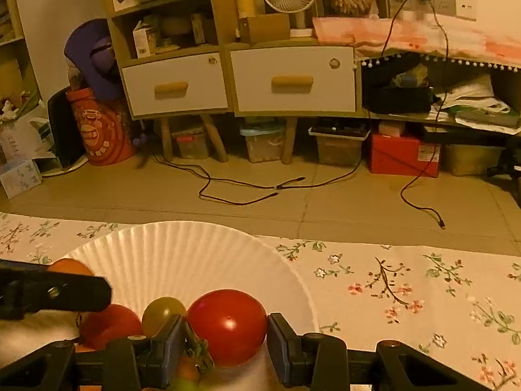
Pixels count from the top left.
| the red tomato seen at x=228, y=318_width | 28 mm. |
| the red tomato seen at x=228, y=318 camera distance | 137 mm. |
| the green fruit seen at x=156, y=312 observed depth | 199 mm. |
